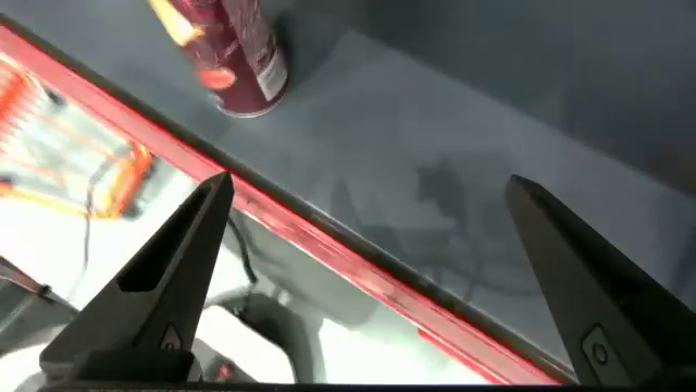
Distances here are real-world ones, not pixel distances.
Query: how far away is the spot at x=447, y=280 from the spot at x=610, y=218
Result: roughly 13.2 centimetres
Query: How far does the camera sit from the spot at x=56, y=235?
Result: Roughly 124.3 centimetres from the viewpoint.
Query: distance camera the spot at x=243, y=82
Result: Somewhere near 24.6 centimetres.
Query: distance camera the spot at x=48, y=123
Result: That's 130.7 centimetres.
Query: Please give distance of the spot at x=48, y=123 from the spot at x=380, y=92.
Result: Around 152.4 centimetres.
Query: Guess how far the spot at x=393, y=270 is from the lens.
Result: Around 25.7 centimetres.
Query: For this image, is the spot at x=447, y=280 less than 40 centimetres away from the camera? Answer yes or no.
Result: yes
